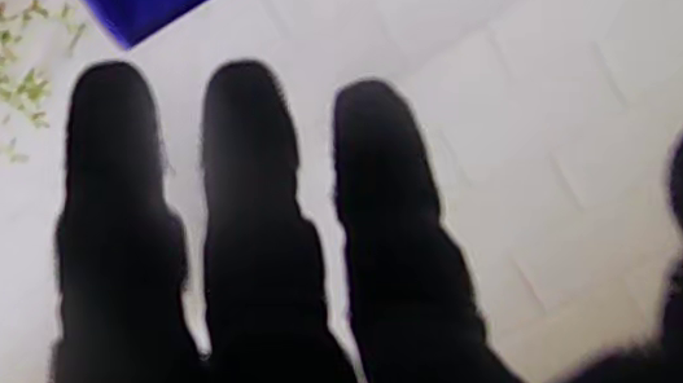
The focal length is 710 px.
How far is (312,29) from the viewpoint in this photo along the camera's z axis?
483mm

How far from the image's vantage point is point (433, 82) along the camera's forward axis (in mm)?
512

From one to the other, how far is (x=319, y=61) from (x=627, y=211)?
0.253 m

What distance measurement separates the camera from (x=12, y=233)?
0.452 metres

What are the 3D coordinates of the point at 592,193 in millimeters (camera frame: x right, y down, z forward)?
(175, -1, 557)

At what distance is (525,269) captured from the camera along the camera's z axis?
0.569 meters

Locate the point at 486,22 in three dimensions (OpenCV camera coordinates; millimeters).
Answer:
(97, -118, 511)

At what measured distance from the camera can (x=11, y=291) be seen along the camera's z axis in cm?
46.1

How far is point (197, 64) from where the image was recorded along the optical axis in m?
0.467

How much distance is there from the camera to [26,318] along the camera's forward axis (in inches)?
18.41

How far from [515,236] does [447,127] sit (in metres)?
0.099

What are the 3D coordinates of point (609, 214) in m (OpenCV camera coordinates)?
(0.188, 0.014, 0.565)

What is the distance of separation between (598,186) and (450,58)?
146 mm

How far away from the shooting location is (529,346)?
589 millimetres

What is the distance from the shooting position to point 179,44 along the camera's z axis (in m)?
0.460
